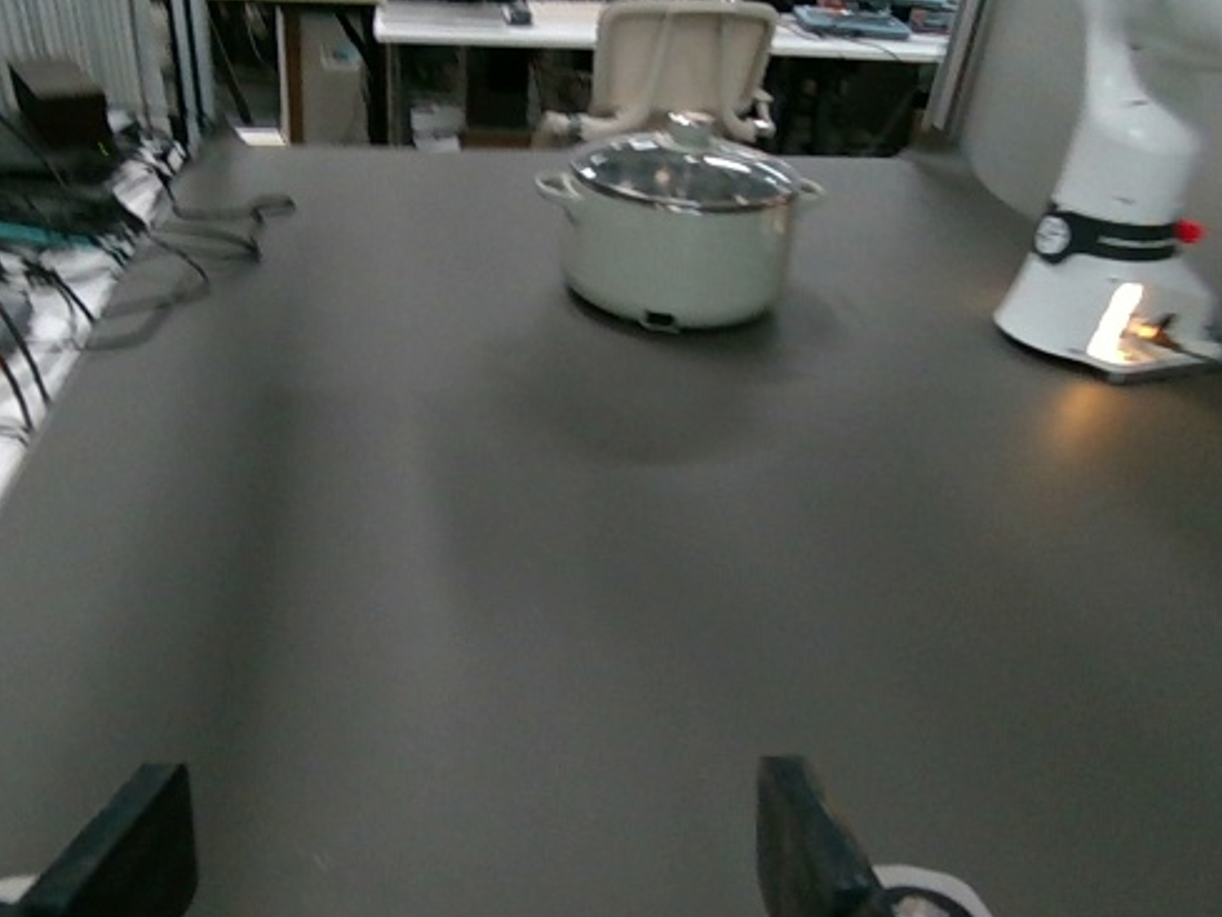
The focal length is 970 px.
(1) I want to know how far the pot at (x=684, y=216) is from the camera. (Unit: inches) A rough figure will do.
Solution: 36 in
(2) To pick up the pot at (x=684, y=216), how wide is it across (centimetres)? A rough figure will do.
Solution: 26 cm
